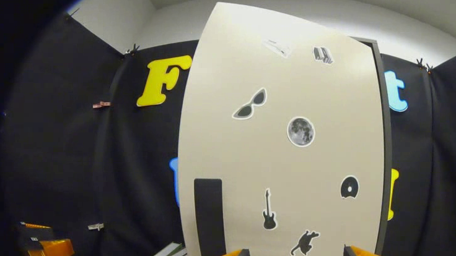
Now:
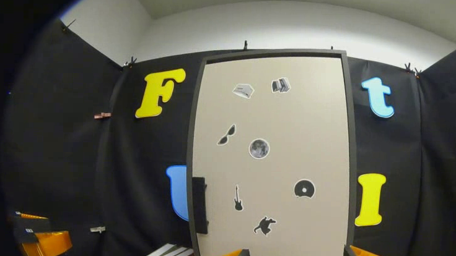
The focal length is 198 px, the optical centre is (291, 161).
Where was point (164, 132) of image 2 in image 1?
[167, 121]
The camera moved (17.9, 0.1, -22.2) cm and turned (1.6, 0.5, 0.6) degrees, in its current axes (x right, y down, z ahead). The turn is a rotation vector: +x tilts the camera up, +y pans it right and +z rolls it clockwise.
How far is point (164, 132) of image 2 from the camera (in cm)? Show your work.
Same point in image 1: (167, 121)
Lens distortion: too large to triangulate
Estimated depth ≈ 84.7 cm
